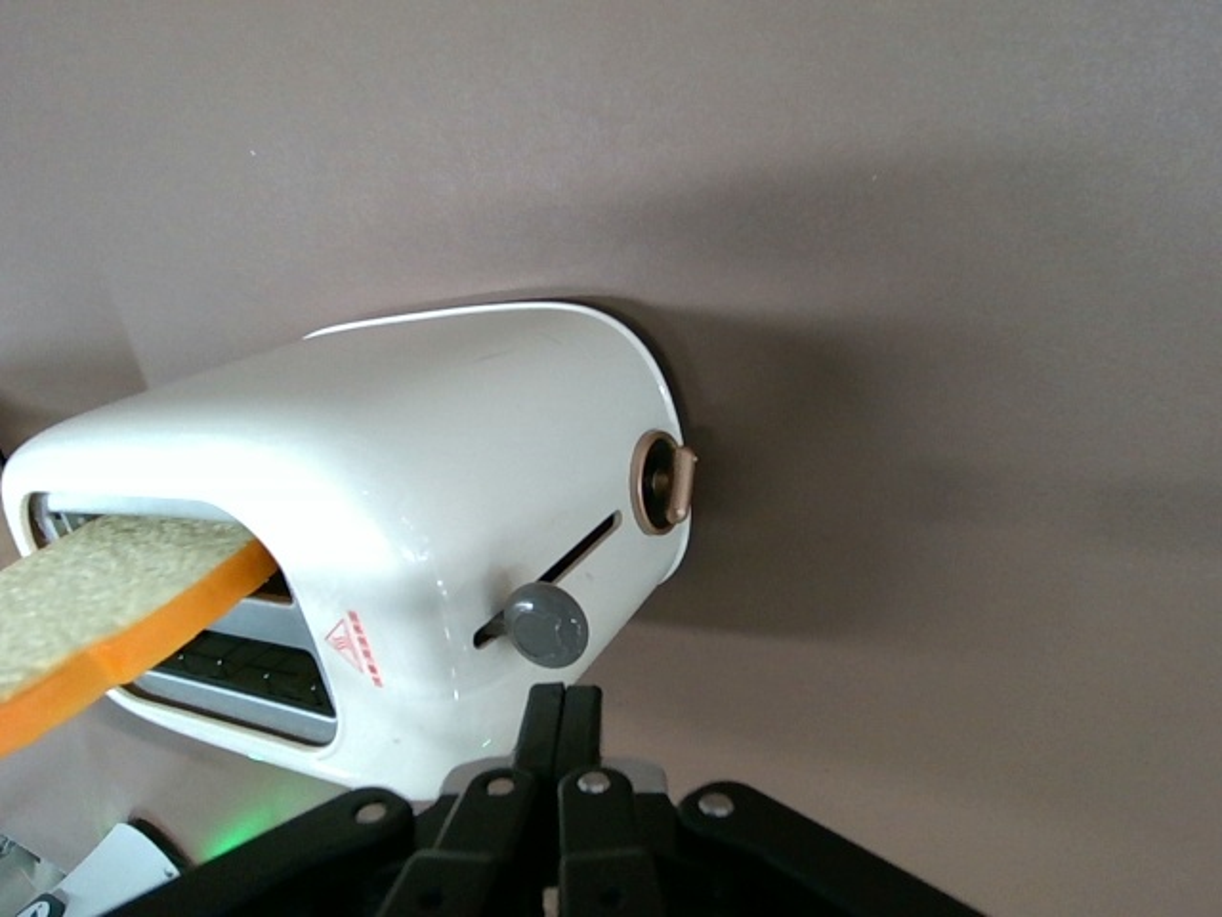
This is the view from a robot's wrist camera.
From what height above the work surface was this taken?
10.6in
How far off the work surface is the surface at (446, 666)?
6.1in
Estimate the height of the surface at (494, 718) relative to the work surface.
5.8in
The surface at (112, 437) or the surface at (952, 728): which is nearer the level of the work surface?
the surface at (952, 728)
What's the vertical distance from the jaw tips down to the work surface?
6.7in
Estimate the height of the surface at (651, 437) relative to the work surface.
1.7in
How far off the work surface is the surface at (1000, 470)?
0.0in
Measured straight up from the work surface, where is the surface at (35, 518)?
6.3in
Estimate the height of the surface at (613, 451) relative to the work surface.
2.5in
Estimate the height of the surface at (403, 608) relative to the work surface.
6.2in
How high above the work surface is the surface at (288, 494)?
6.3in
